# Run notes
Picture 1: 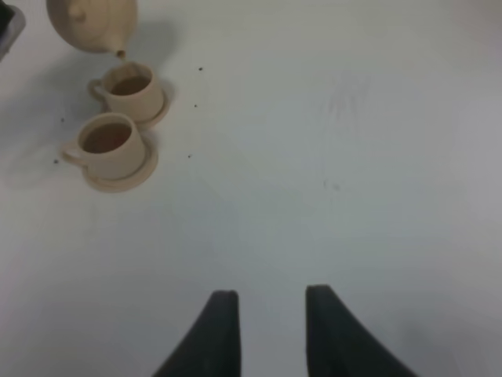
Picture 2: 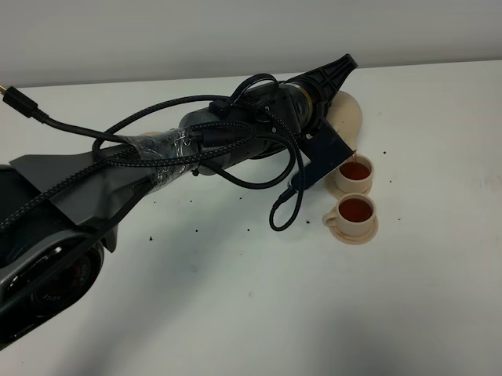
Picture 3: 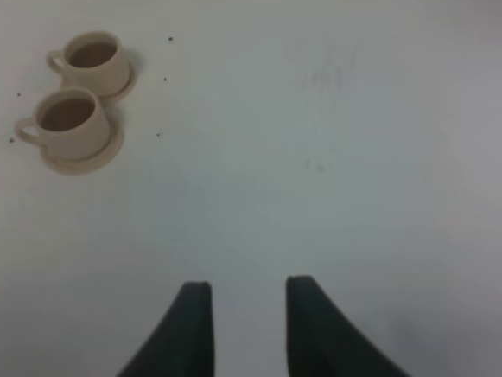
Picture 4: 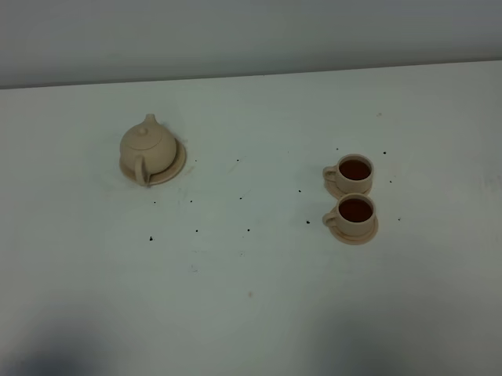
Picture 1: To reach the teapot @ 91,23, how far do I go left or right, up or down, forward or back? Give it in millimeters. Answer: left: 131, up: 44 and forward: 344
